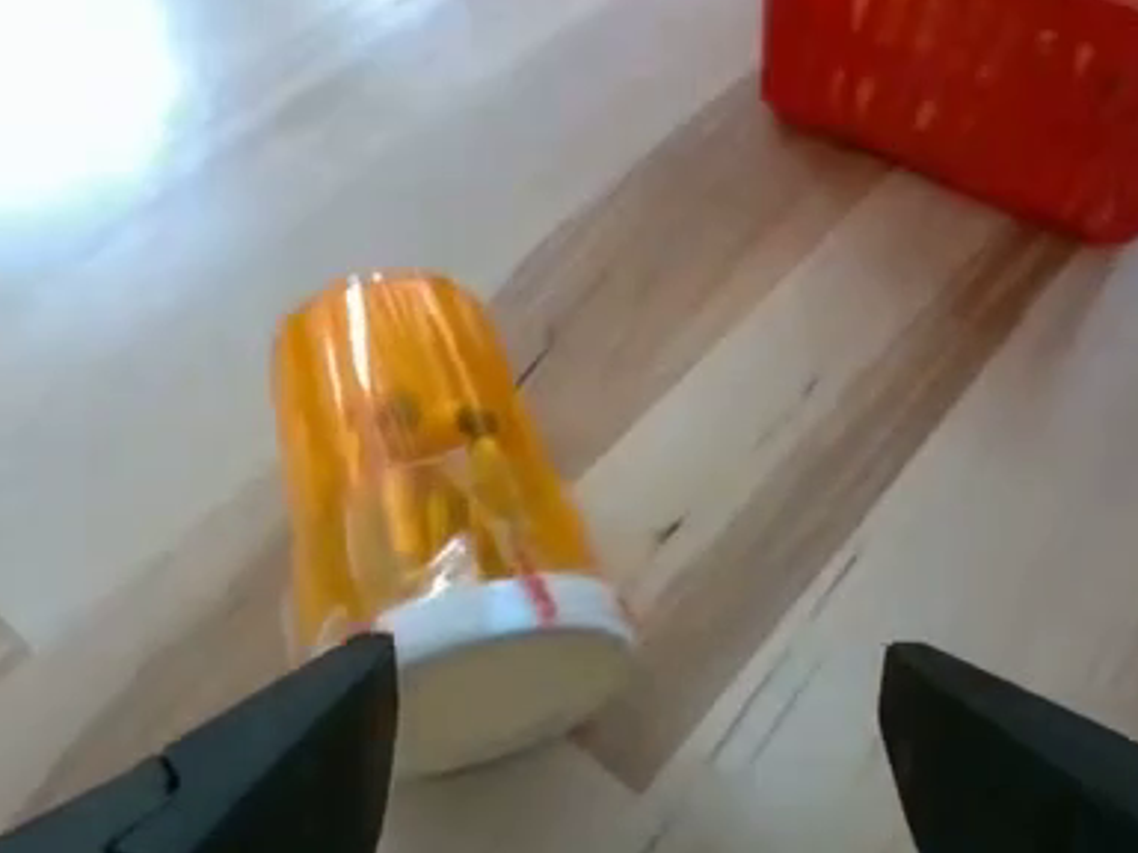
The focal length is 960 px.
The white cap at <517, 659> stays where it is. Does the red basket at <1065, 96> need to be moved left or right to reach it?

left

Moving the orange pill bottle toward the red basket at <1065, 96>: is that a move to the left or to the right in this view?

right

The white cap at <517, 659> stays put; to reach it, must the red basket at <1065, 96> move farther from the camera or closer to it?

closer

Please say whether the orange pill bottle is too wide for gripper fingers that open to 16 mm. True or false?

true

